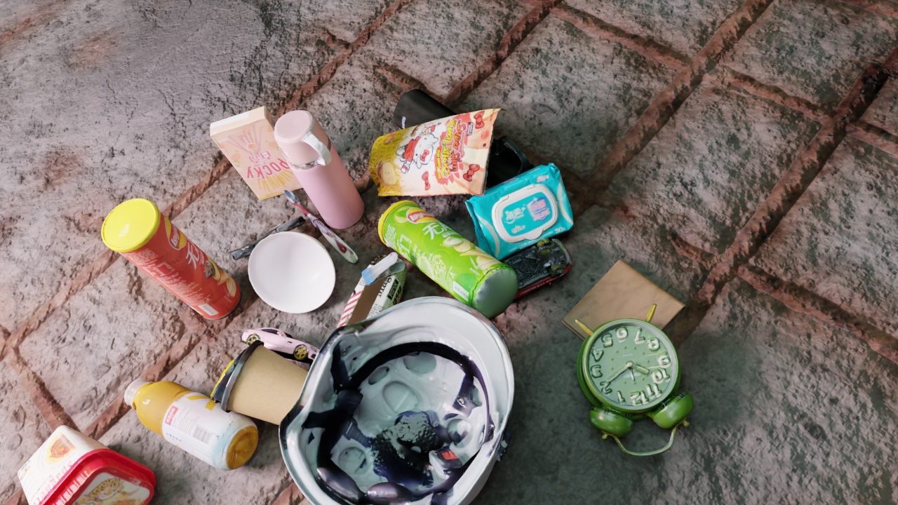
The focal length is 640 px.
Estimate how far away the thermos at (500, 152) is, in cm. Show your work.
Opposite edges: (402, 95), (516, 176)
Physical size across the view ≈ 20.4 cm
Apparent size = √((516 - 402)² + (176 - 95)²) = 140 px
Depth = focal length × physical size / apparent size = 640 × 20.4 / 140 = 93.3 cm
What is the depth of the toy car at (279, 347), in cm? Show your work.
Opposite edges: (243, 331), (316, 355)
Physical size across the view ≈ 10.0 cm
Apparent size = √((316 - 243)² + (355 - 331)²) = 77 px
Depth = focal length × physical size / apparent size = 640 × 10.0 / 77 = 83.1 cm
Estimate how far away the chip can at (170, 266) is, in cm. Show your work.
Opposite edges: (110, 211), (237, 304)
Physical size across the view ≈ 20.6 cm
Apparent size = √((237 - 110)² + (304 - 211)²) = 157 px
Depth = focal length × physical size / apparent size = 640 × 20.6 / 157 = 84.0 cm
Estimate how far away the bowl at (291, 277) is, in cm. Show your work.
Opposite edges: (247, 272), (335, 272)
Physical size across the view ≈ 12.2 cm
Apparent size = 335 - 247 = 88 px
Depth = focal length × physical size / apparent size = 640 × 12.2 / 88 = 88.7 cm
